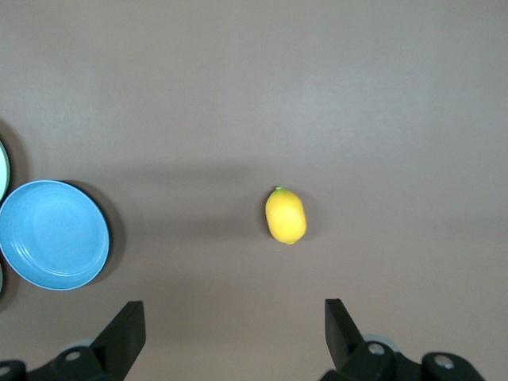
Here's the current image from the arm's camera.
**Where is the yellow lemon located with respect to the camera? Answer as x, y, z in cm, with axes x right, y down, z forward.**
4.5, 3.6, 45.7

